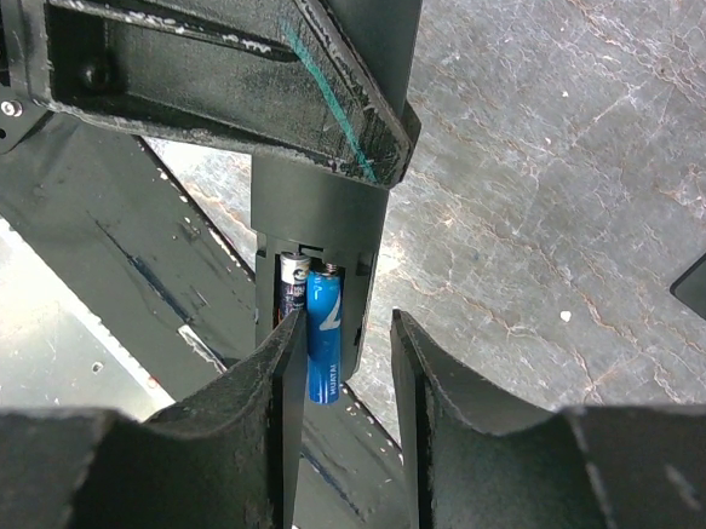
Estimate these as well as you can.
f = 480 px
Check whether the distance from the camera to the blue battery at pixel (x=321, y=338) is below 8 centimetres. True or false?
false
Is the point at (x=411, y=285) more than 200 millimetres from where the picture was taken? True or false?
true
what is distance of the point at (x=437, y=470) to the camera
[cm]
7.0 centimetres
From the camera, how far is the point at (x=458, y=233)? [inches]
11.6 inches
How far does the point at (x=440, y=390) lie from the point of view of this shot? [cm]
8.4 centimetres
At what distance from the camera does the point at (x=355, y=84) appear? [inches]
4.0 inches
